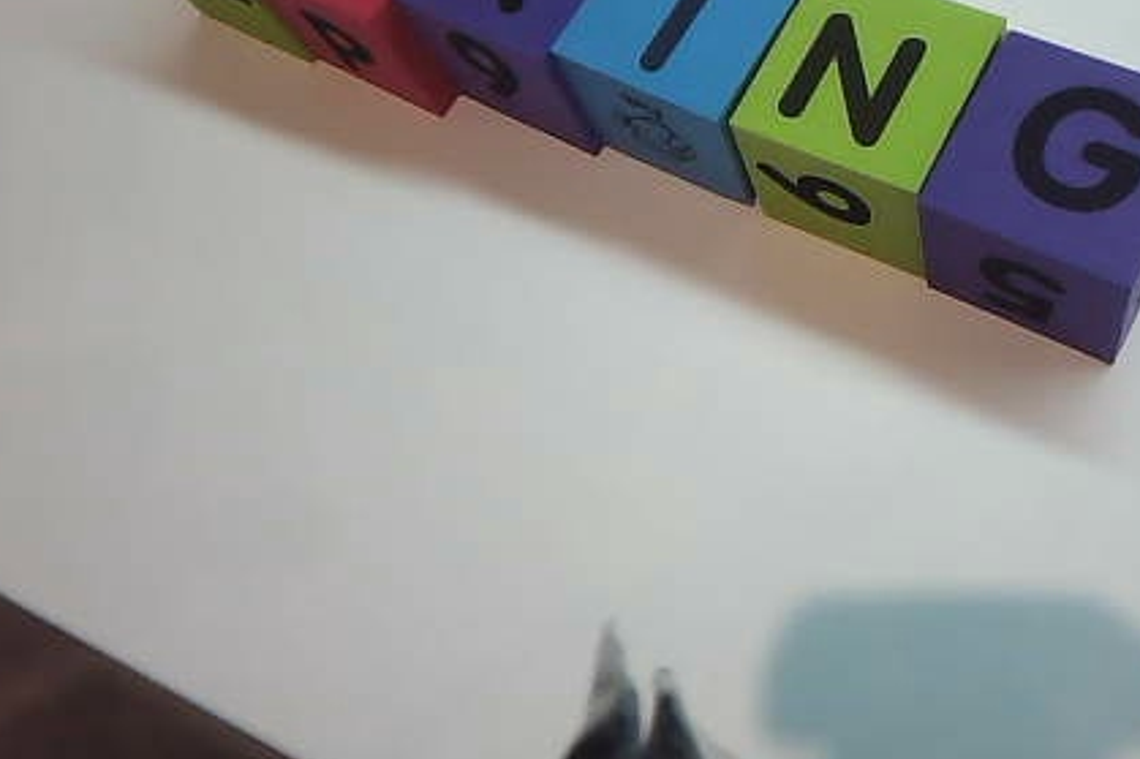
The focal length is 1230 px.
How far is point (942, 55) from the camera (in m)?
0.292
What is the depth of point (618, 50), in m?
0.309
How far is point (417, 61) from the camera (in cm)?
35.0
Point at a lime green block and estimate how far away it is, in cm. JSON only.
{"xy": [839, 148], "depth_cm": 28.6}
